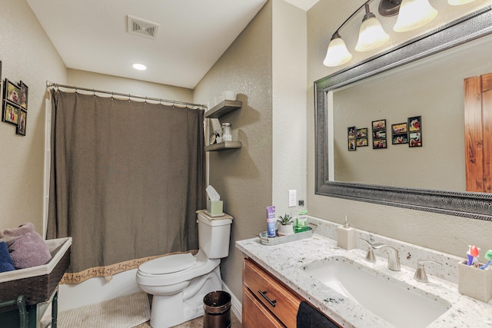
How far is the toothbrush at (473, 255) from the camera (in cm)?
78.2
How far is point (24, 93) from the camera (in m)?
1.56
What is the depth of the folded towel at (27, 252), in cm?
105.1
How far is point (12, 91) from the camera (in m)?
1.40
